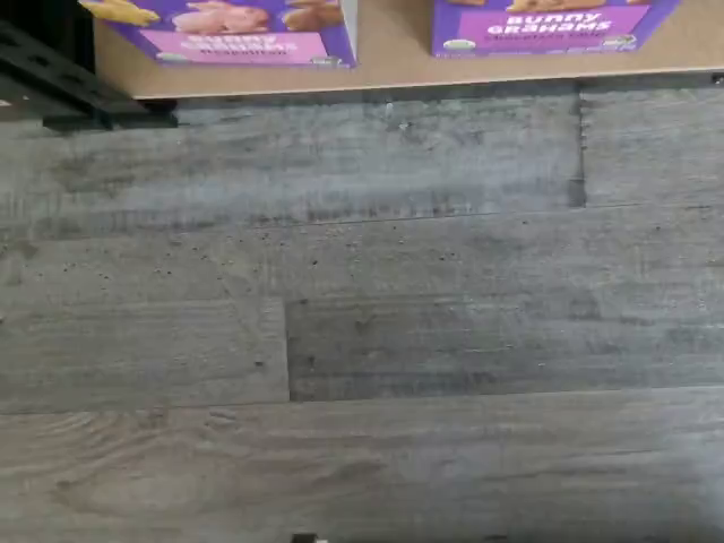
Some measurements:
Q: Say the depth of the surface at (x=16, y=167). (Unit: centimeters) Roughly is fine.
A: 57 centimeters
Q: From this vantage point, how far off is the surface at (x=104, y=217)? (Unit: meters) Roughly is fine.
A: 0.56 meters
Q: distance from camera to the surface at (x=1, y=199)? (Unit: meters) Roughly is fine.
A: 0.57 meters
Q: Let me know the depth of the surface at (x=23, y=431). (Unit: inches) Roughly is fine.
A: 22 inches
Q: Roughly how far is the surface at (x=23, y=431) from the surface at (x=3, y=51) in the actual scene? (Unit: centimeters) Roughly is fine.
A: 32 centimeters
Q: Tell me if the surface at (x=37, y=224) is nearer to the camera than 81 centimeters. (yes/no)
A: Yes
